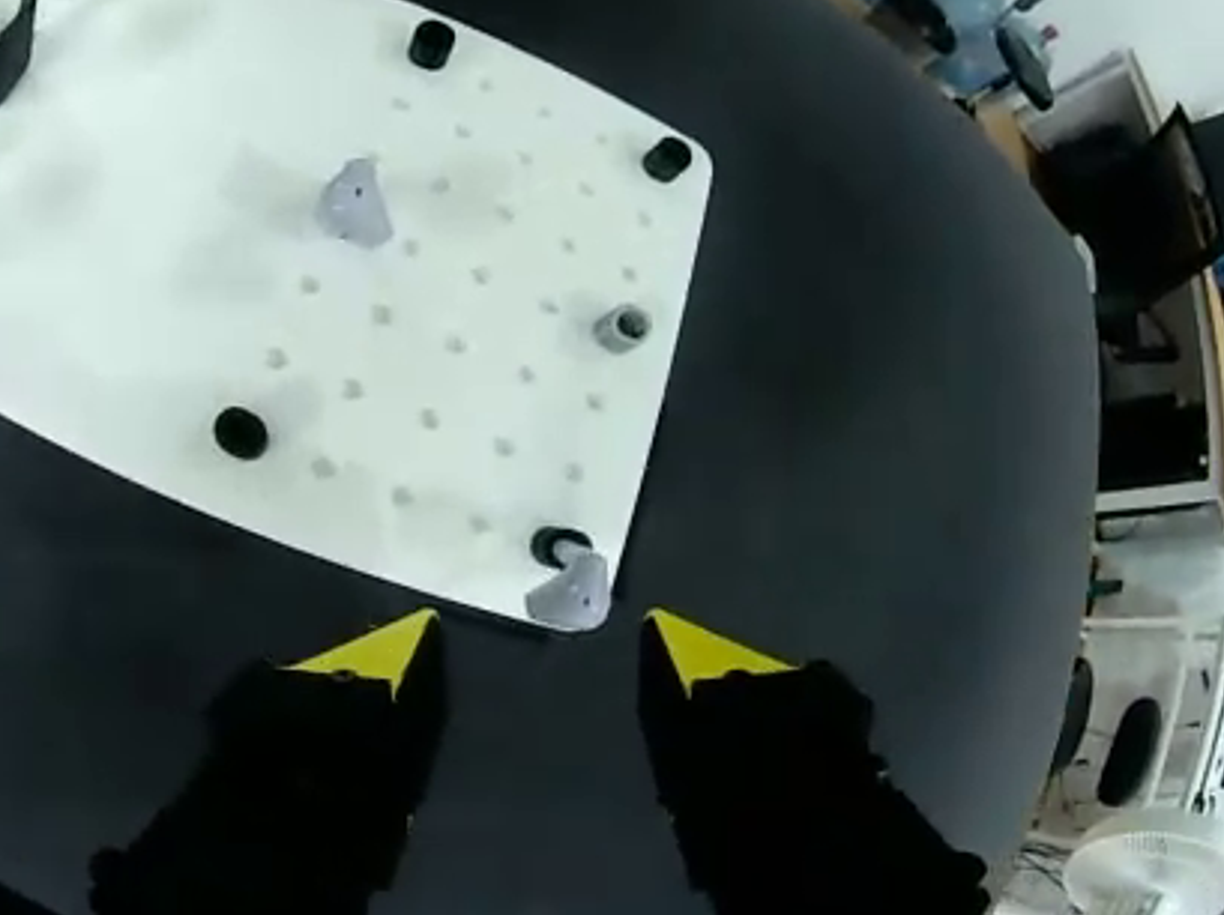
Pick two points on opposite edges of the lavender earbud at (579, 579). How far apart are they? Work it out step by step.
Physical size ~ 1.8 cm
Edges: (555, 629), (594, 551)
Size in pixels = sqrt((594 - 555)**2 + (629 - 551)**2) = 87 px
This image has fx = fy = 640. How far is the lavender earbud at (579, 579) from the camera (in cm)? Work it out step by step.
Distance from the camera = focal length * physical size / size in pixels = 640 * 1.8 / 87 = 13.2 cm
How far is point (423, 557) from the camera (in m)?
0.146
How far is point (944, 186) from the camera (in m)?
0.284
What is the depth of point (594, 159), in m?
0.186
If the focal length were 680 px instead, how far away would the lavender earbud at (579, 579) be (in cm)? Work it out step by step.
Distance from the camera = focal length * physical size / size in pixels = 680 * 1.8 / 87 = 14.1 cm
